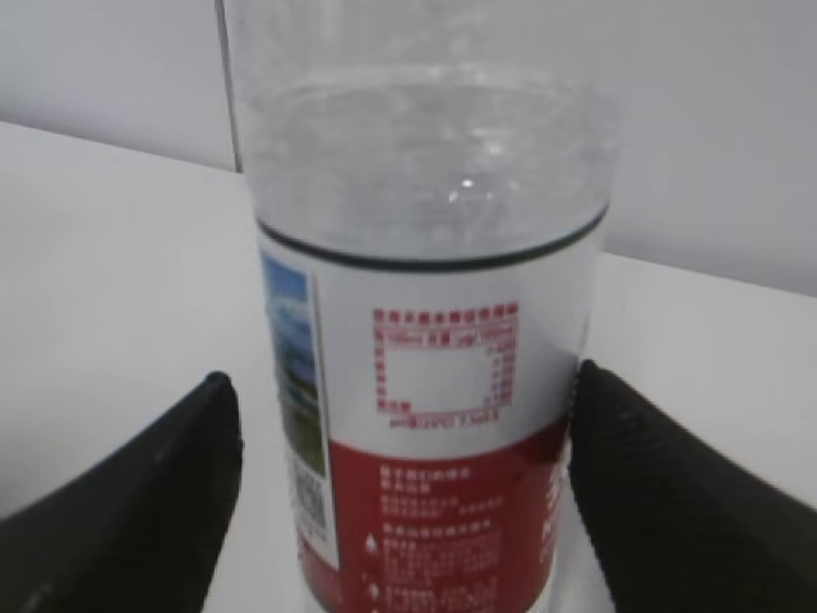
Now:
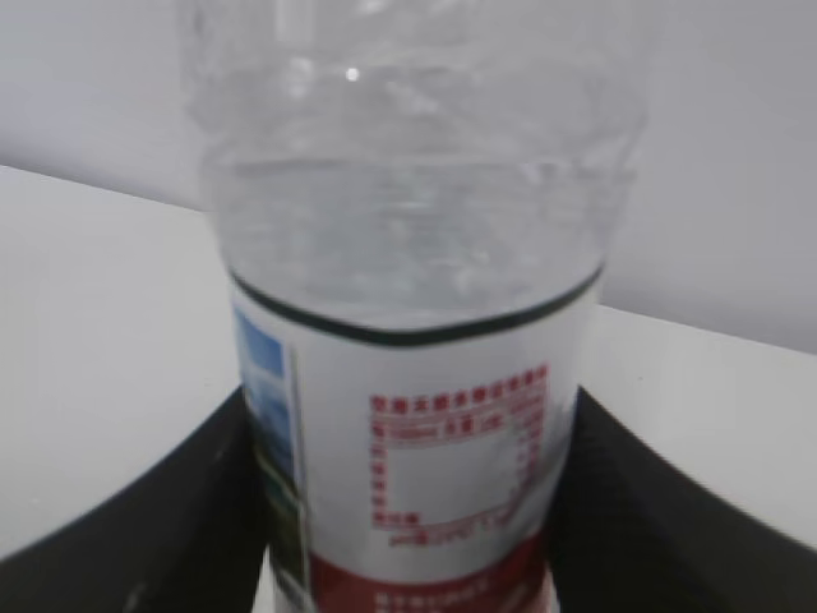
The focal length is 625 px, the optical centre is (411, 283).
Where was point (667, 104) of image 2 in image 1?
[649, 89]
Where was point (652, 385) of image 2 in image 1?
[628, 341]
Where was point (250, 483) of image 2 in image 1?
on the gripper
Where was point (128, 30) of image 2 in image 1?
[154, 21]
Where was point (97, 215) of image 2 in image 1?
[128, 194]
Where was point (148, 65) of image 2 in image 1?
[173, 54]
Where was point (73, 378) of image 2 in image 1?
[121, 336]
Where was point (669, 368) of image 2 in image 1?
[644, 327]
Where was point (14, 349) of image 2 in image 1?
[67, 312]
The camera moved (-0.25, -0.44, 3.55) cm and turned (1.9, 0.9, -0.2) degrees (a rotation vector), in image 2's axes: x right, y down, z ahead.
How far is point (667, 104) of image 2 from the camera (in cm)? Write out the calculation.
Match in image 1: (649, 89)
Lens distortion: small
Corrected for the turn = (649, 89) rotated by (-1.9, -0.9, 0.2) degrees = (636, 113)
Parallax in x = 636 - 667 = -31 px
Pixels from centre = 636 - 411 = 225 px
Depth = (focal length * move right - pixels from centre * move ahead) / parallax = (625 * (-0.25) - 225 * 3.55) / (-31) = (-156.25 - 798.75) / (-31) = -955 / (-31) = 30.8 cm
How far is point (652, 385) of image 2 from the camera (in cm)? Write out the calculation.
Match in image 1: (628, 341)
Lens distortion: small
Corrected for the turn = (628, 341) rotated by (-1.9, -0.9, 0.2) degrees = (618, 362)
Parallax in x = 618 - 652 = -34 px
Pixels from centre = 618 - 411 = 207 px
Depth = (focal length * move right - pixels from centre * move ahead) / parallax = (625 * (-0.25) - 207 * 3.55) / (-34) = (-156.25 - 734.85) / (-34) = -891.1 / (-34) = 26.2 cm
